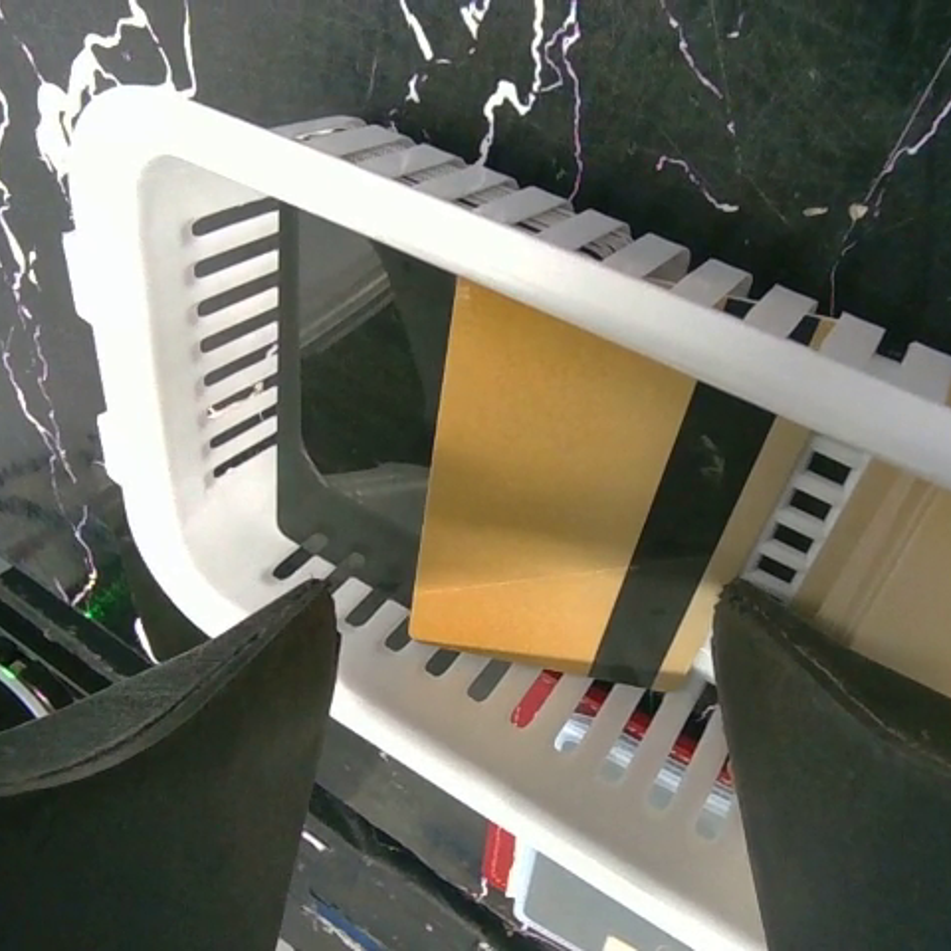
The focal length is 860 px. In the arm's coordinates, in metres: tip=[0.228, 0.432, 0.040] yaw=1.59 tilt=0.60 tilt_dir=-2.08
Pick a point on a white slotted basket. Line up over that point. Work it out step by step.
White slotted basket: at (424, 207)
Where the gripper would land: (532, 583)
Error right in the picture ≈ -0.001 m
Error up in the picture ≈ 0.072 m
Picture right, in the arm's axes = (cos(yaw), sin(yaw)) = (cos(1.59), sin(1.59)) = (-0.019, 1.000)
Picture up, in the arm's axes = (-sin(yaw), cos(yaw)) = (-1.000, -0.019)
Move = error right × picture right + error up × picture up = -0.001 × (-0.019, 1.000) + 0.072 × (-1.000, -0.019) = (-0.072, -0.002) m
Target = tip + move = (0.228, 0.432) + (-0.072, -0.002) = (0.156, 0.430) m
Distance to move = √((-0.072)² + (-0.002)²) = 0.072 m
Lined up before moving (within 0.02 m)? 0.072 ≥ 0.02, so no
